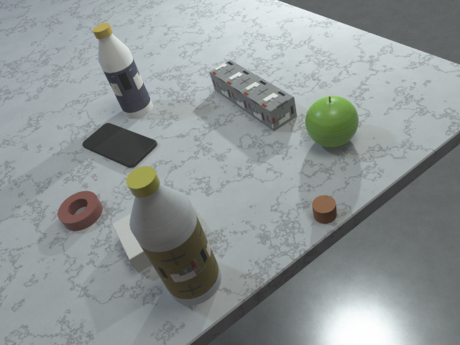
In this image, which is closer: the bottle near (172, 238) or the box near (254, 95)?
The bottle, I think.
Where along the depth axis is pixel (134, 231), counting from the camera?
Somewhere near 17.8 in.
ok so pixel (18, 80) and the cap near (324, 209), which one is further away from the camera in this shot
Pixel (18, 80), by depth.
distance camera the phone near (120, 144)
30.7 in, roughly.
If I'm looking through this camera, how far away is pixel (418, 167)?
It's 24.2 in away.
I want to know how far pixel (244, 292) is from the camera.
Looks like 20.9 in.
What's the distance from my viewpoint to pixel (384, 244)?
I'd say 62.9 in.
